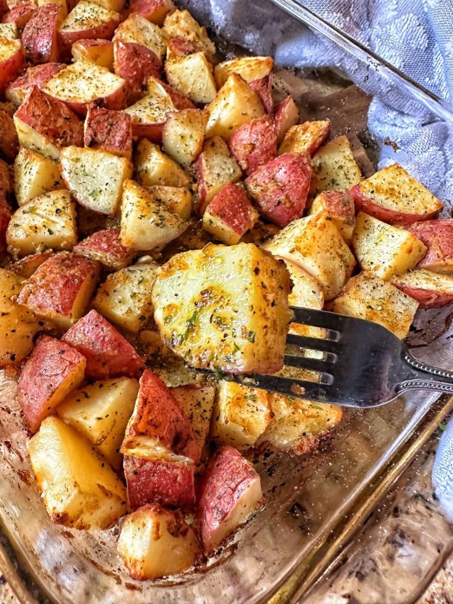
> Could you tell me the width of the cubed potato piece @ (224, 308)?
around 1.4 in
